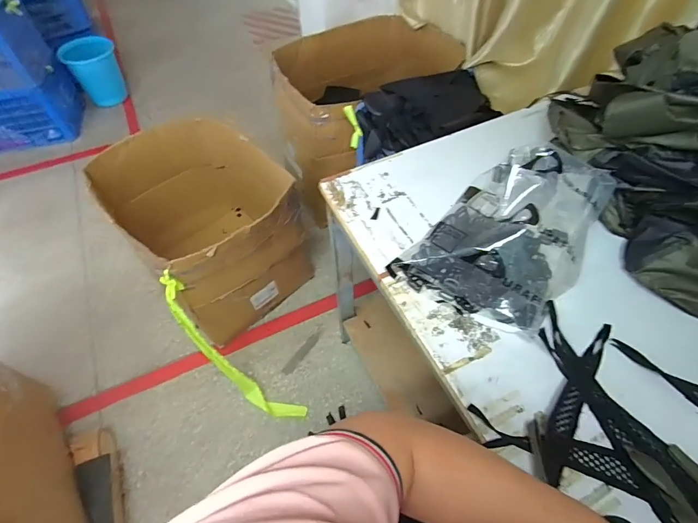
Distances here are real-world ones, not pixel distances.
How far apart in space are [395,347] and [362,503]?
93.0 centimetres

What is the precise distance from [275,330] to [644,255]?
1.12 meters

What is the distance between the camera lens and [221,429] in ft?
3.91

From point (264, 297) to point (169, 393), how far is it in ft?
1.45

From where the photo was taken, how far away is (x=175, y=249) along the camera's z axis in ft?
5.11

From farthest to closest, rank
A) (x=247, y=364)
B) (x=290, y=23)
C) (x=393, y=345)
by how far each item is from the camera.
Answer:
(x=290, y=23) → (x=247, y=364) → (x=393, y=345)

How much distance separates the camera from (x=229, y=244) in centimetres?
99.6

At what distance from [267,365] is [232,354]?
0.445ft

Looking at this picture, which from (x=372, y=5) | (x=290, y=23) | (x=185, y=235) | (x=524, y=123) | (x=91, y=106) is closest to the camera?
(x=524, y=123)

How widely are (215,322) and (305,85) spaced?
1.03 metres

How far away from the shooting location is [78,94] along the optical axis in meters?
2.07

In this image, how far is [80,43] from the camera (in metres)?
1.91

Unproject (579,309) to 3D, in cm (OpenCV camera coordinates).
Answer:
(43.4, 9.1, 70.9)

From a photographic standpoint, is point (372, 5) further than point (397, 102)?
Yes

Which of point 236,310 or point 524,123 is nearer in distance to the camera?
point 524,123

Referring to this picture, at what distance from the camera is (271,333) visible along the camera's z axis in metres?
1.40

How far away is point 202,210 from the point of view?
1.56 meters

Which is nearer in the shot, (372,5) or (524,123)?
(524,123)

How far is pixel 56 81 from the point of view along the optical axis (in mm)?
1976

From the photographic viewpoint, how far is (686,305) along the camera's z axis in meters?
0.60

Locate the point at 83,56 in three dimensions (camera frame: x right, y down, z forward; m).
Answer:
(-1.377, -1.064, 1.955)

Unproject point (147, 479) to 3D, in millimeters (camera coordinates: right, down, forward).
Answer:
(-592, 640, 1109)

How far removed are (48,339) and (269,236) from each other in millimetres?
962
